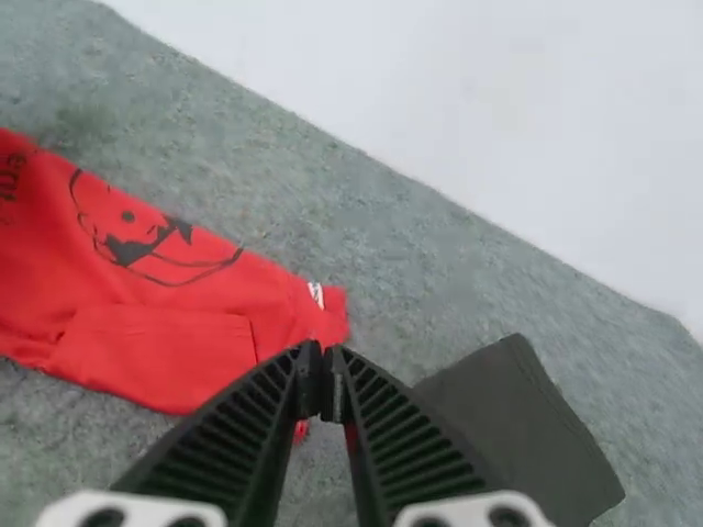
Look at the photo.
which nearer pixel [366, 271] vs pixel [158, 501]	pixel [158, 501]
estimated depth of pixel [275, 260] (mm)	412
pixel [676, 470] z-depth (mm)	470
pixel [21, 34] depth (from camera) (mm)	453
